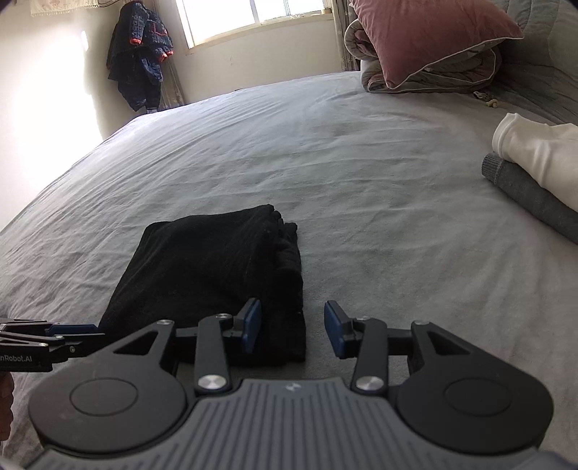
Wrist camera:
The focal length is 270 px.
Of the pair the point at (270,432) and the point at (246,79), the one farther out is the point at (246,79).
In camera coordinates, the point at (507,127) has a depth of 0.209 m.
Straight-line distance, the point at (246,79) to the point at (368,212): 2.453 m.
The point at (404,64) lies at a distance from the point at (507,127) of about 0.437 m.
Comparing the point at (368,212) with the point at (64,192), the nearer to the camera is the point at (368,212).
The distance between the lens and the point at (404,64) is 0.518 m.
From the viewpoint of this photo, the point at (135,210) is 0.395 m away.
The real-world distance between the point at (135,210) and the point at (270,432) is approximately 0.445 m.
